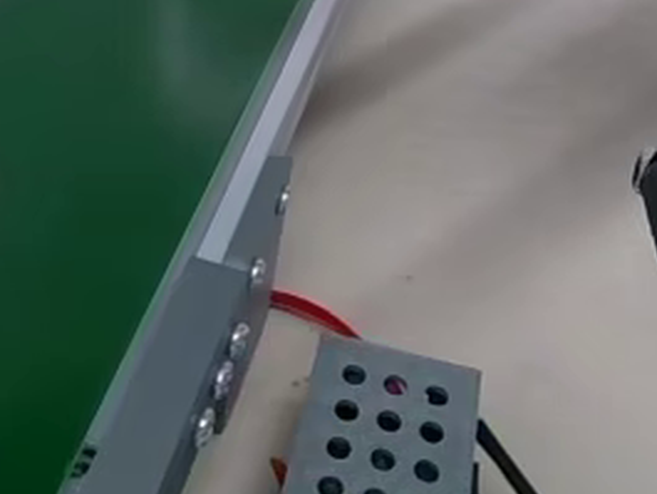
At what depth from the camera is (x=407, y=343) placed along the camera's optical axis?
0.270m

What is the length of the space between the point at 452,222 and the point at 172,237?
0.121 meters

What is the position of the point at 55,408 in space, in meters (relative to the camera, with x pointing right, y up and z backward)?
(-0.049, -0.029, -0.175)

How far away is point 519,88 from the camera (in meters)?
0.346

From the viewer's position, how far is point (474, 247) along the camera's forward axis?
11.65 inches

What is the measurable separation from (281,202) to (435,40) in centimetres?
15.8

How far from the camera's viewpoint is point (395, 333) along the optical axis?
10.70 inches

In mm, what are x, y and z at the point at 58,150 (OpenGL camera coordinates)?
(-61, 22, -214)

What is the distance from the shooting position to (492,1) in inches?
14.92

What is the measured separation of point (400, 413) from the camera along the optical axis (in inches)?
8.81

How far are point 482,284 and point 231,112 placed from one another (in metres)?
0.097

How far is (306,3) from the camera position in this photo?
25.8 centimetres

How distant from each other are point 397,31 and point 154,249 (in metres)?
0.189

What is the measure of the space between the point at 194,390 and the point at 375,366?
0.061 meters

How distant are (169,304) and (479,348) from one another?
0.109 metres

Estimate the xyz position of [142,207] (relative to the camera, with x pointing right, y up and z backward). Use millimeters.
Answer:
(-40, 9, -207)

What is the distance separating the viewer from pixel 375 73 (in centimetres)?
34.3

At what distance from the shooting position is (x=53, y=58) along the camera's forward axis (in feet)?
0.765
